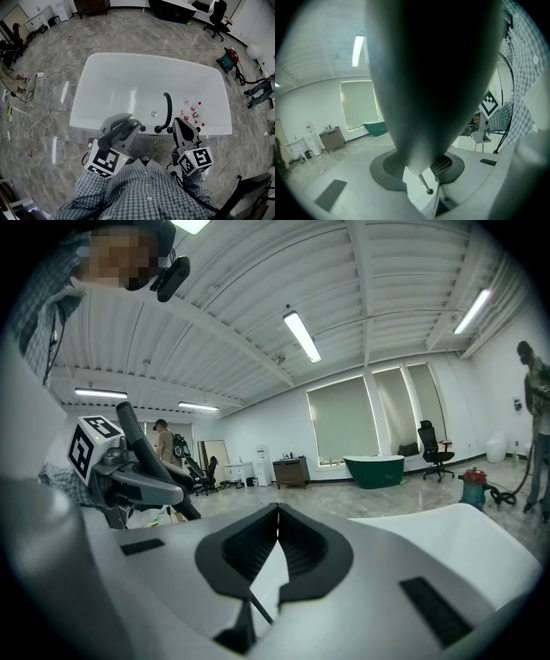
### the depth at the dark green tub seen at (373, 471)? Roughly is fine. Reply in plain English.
Approximately 2.2 m.

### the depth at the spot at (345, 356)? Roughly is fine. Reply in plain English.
Approximately 2.7 m.

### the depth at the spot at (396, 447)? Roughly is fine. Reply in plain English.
Approximately 2.5 m.

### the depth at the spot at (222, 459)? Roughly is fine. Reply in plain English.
Approximately 5.0 m.

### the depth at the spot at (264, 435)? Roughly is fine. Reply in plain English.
Approximately 4.3 m.

